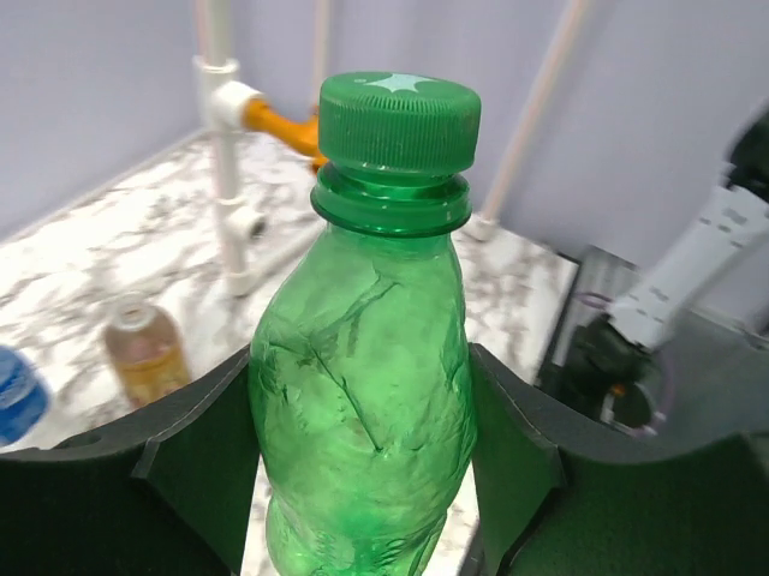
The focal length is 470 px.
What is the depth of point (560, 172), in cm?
80.0
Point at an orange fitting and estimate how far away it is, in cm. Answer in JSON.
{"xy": [260, 119], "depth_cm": 41.6}
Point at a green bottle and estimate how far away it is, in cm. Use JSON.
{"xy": [362, 405], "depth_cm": 9.6}
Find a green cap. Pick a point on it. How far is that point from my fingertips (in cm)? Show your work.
Where the fingertips would meet: pixel (367, 353), depth ≈ 14.9 cm
Green cap: pixel (382, 120), depth ≈ 7.5 cm
Forward = object depth − fingertip depth = 7.5 − 14.9 = -7.4 cm
Right of the fingertips ≈ 0.6 cm
Down from the fingertips ≈ -4.7 cm
Total distance = √(forward² + right² + down²) = √((-7.4)² + 0.6² + (-4.7)²) = 8.8 cm
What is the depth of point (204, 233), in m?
0.717
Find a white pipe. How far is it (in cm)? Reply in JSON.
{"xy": [570, 24], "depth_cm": 55.6}
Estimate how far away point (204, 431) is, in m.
0.092
